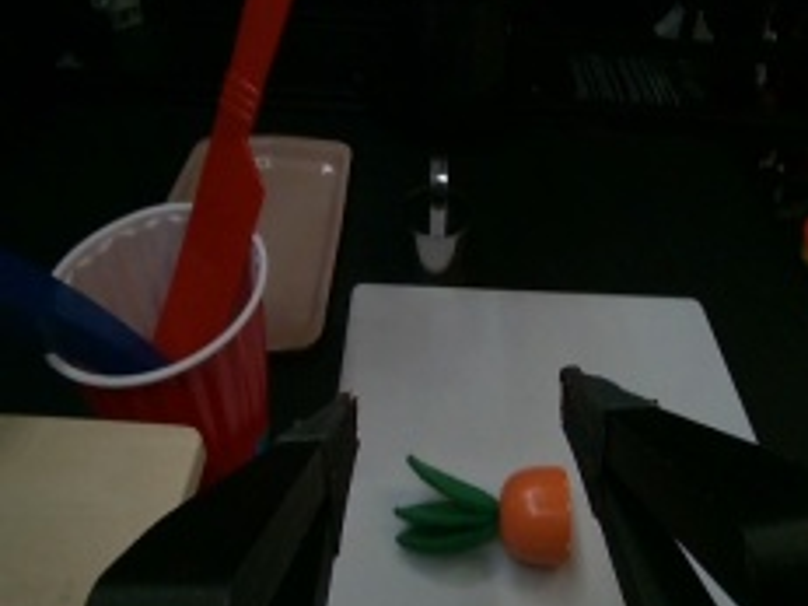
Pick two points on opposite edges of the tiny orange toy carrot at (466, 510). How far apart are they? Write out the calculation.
Physical size ≈ 8.8 cm
Edge pixels: (407, 506), (571, 518)
Size in the image = √((571 − 407)² + (518 − 506)²) = 164 px
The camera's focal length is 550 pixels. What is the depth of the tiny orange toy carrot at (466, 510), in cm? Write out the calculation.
Depth = focal length × physical size / size in the image = 550 × 8.8 / 164 = 29.5 cm
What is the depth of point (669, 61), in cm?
71.5
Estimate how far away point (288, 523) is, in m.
0.09
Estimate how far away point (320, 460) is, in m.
0.11
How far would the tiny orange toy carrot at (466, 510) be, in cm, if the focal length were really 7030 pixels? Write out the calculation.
Depth = focal length × physical size / size in the image = 7030 × 8.8 / 164 = 377.2 cm
